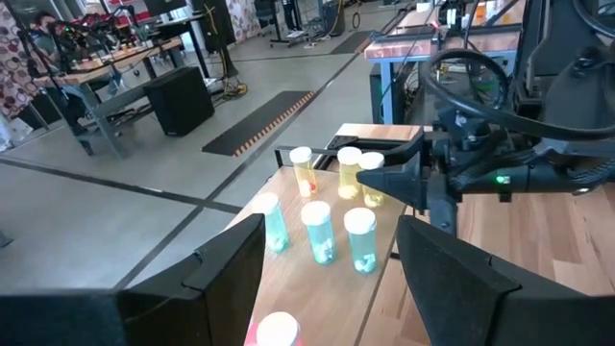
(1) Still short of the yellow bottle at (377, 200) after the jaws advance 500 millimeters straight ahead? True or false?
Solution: false
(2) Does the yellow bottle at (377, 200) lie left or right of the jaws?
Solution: right
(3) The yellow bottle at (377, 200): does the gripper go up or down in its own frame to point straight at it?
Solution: down
